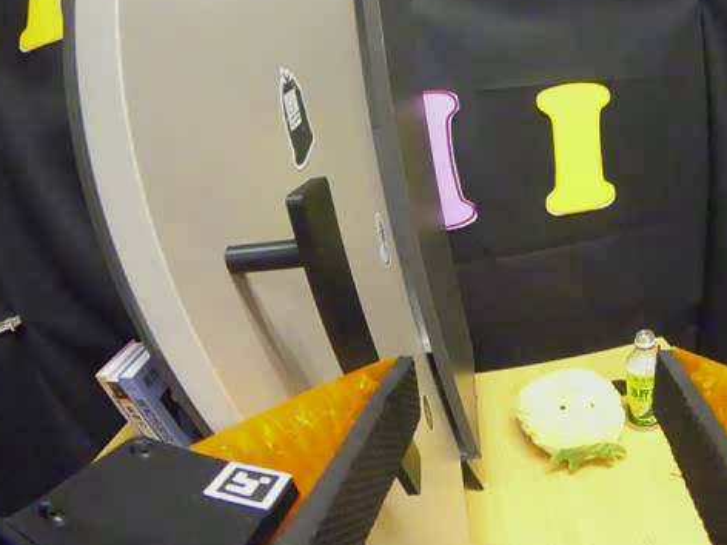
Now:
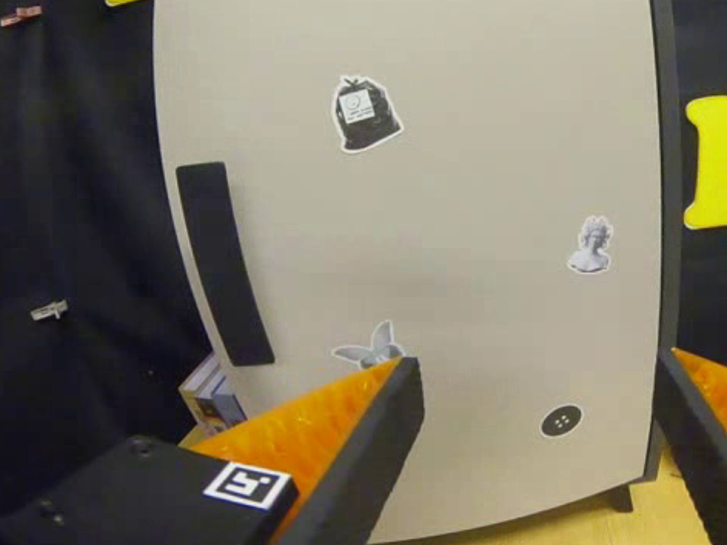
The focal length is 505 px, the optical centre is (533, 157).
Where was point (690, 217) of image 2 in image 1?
[553, 204]
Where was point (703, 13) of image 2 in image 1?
[552, 4]
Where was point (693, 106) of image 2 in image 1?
[544, 97]
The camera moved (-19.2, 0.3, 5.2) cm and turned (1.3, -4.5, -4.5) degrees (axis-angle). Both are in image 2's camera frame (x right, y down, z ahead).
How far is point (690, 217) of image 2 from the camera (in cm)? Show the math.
In image 1: (553, 204)
Lens distortion: too large to triangulate
Depth ≈ 94.3 cm
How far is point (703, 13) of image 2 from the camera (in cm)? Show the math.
In image 1: (552, 4)
Lens distortion: too large to triangulate
Depth ≈ 89.9 cm
